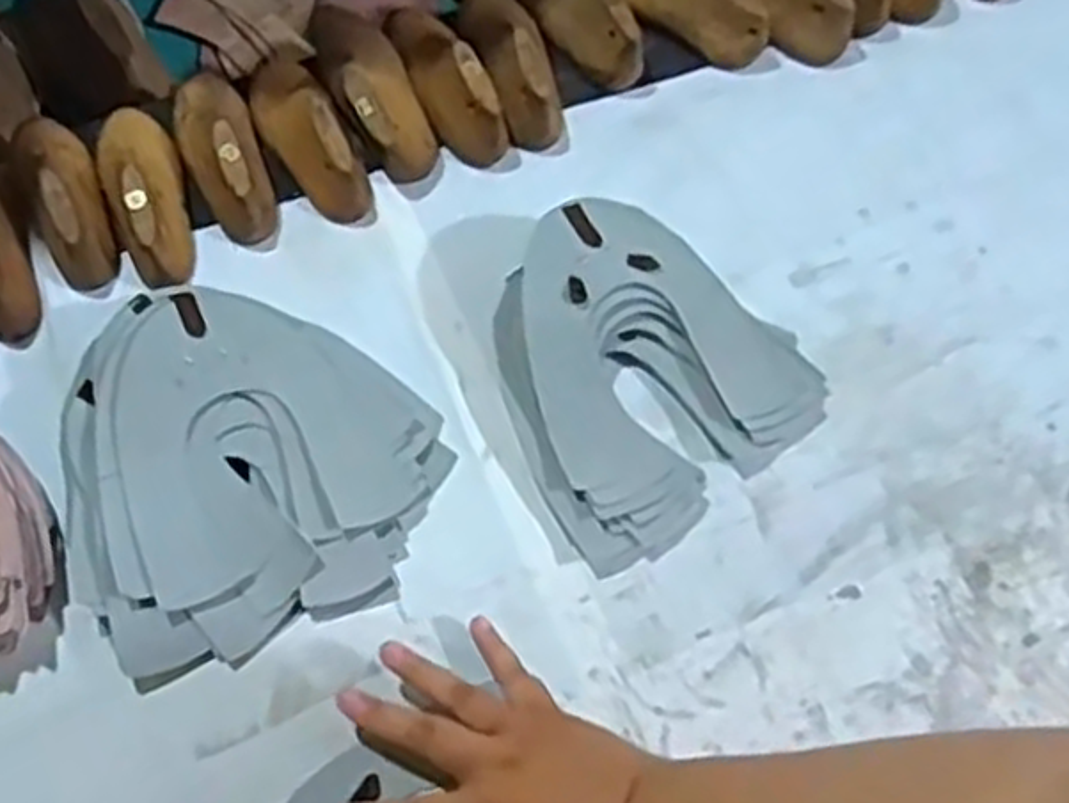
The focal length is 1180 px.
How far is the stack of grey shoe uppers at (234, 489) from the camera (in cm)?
67.6
